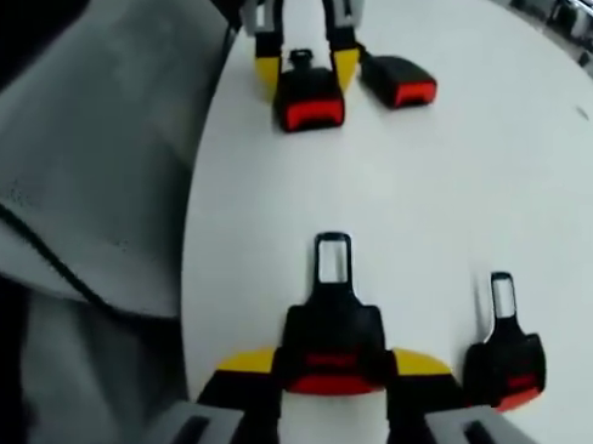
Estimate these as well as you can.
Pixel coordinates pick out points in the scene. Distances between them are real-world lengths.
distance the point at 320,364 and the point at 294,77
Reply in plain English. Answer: 8 inches or so.
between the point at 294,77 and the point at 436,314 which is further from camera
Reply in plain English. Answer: The farther one is the point at 294,77.
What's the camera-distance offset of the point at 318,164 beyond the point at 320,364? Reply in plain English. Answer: Roughly 3 inches farther from the camera.
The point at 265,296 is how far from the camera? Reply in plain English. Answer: I'd say 6 inches.
